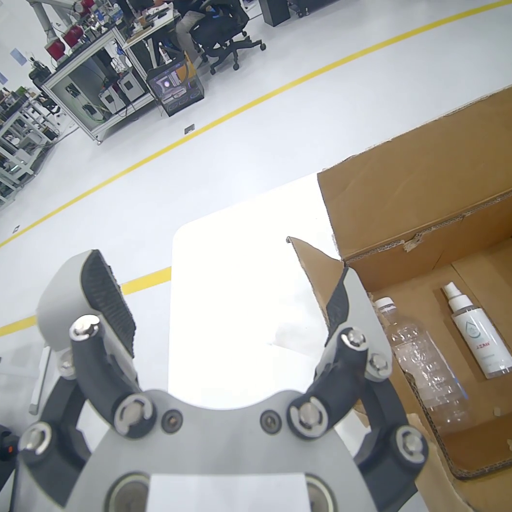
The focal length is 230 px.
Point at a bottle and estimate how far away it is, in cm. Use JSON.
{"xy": [444, 399], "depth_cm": 28.1}
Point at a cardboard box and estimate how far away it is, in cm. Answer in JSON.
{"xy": [442, 203], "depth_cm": 25.7}
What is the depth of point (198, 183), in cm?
179.5
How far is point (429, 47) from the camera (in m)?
1.526
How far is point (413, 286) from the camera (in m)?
0.379
